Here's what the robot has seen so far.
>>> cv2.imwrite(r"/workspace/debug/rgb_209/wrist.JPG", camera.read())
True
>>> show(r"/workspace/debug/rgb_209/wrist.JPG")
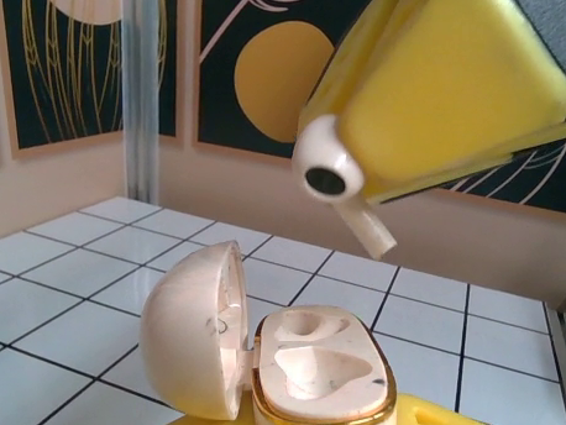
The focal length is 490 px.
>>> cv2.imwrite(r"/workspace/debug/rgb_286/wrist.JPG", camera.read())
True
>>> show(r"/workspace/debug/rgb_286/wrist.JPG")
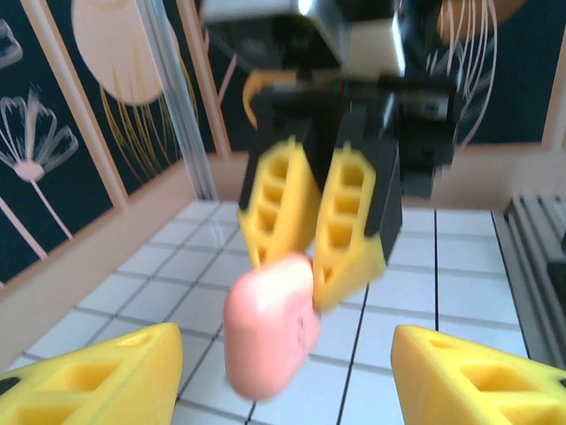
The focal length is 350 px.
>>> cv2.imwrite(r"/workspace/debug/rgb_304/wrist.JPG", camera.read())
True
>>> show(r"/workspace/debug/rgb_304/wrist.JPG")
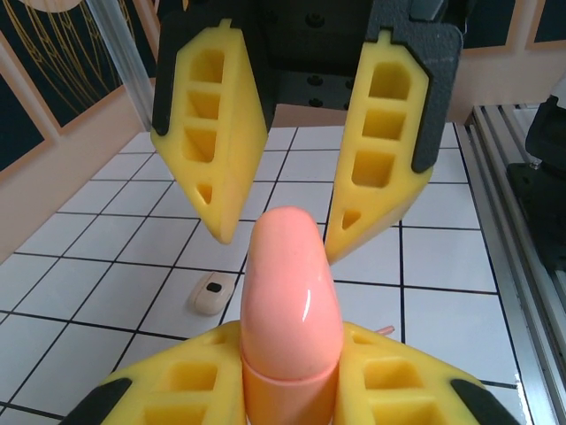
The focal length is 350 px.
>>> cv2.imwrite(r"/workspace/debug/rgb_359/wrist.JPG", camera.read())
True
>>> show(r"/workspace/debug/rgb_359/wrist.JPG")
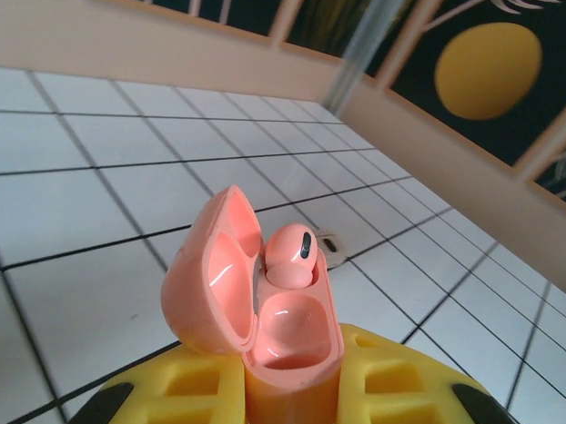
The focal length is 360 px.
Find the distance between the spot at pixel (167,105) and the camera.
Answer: 52.0 centimeters
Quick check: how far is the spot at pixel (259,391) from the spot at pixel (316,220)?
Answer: 38.4 centimeters
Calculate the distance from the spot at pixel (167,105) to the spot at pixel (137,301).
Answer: 35.0 centimeters
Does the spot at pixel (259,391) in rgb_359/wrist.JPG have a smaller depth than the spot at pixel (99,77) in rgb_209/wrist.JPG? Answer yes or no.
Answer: yes
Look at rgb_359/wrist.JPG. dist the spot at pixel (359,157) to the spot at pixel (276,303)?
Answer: 64.1 centimeters
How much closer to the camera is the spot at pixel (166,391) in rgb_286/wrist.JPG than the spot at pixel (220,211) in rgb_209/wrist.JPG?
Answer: 79.2 centimeters
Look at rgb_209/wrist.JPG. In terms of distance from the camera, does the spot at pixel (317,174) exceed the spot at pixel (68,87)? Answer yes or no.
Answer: no
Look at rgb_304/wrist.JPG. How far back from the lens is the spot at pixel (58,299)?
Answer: 47.2 centimeters
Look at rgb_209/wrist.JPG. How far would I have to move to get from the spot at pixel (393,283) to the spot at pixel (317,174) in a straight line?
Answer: 58.6 centimeters
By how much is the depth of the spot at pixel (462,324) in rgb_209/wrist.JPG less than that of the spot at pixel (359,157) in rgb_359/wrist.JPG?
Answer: 13.2 centimeters
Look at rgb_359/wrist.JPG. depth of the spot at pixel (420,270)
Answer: 46.1 centimeters
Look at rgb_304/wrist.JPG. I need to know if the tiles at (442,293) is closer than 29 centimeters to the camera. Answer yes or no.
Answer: no
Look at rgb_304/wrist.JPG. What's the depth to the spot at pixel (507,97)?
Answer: 66.4 centimeters
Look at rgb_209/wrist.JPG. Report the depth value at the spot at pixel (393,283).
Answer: 65.2 centimeters
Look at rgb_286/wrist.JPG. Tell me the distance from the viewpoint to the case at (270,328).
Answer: 10.8 centimeters
